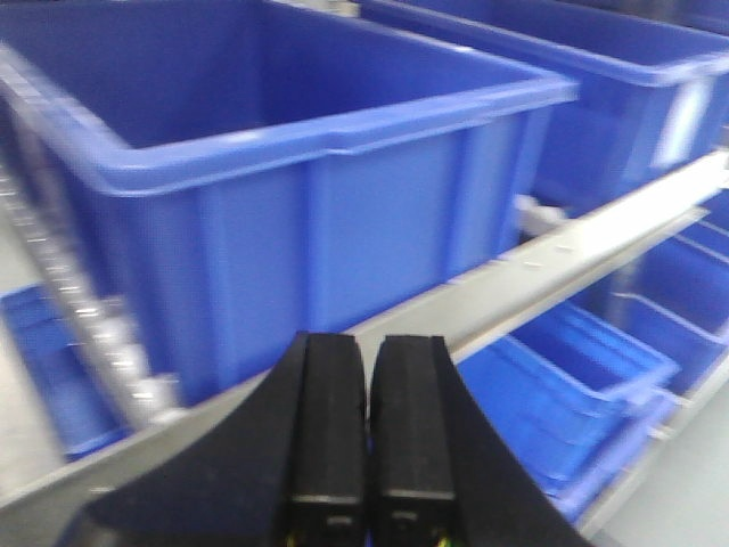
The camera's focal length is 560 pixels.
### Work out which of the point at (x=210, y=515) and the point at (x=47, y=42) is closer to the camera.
The point at (x=210, y=515) is nearer.

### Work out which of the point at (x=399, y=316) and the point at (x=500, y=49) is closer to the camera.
The point at (x=399, y=316) is nearer.

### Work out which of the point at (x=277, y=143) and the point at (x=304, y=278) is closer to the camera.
The point at (x=277, y=143) is nearer.

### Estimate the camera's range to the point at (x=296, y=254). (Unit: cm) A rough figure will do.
It's roughly 33 cm from the lens.

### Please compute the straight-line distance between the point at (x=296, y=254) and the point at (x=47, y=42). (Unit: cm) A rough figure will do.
Estimated: 44 cm.

